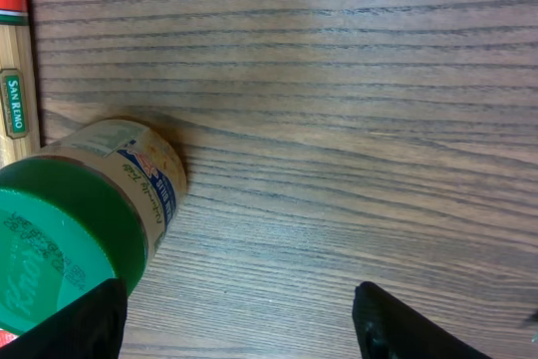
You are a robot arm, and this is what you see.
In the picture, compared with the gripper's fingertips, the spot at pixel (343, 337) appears lower.
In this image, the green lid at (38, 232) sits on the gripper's left.
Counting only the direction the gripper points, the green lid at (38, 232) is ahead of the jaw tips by 1.1 cm.
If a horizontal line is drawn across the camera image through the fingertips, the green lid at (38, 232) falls above it.
